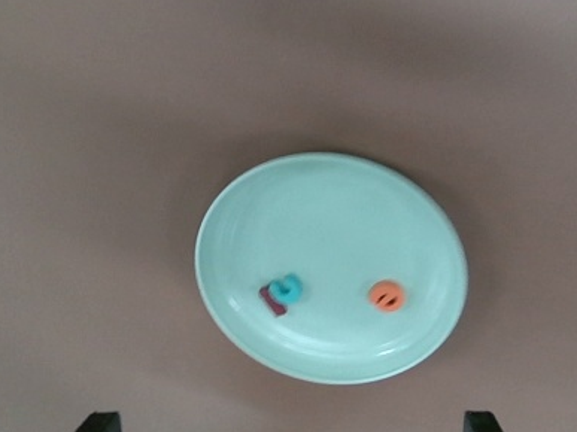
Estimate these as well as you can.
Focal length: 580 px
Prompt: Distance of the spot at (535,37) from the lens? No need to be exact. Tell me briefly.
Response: Roughly 13 in from the viewpoint.

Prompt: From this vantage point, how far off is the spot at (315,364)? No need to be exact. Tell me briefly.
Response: Somewhere near 18 in.

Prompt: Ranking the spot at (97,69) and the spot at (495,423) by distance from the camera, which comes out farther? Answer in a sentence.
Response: The spot at (97,69), it's more distant.

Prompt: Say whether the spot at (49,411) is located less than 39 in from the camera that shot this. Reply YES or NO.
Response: YES.

